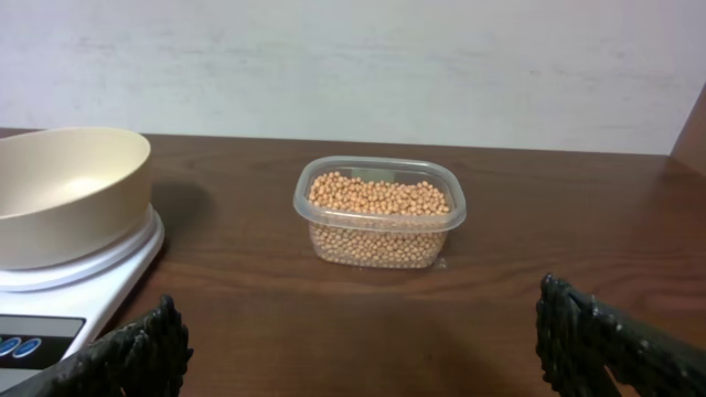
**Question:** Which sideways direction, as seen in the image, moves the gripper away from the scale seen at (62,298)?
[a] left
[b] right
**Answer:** b

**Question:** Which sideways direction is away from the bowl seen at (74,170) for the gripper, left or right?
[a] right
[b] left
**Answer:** a

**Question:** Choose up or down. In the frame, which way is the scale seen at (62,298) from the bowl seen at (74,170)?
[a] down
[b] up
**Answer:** a

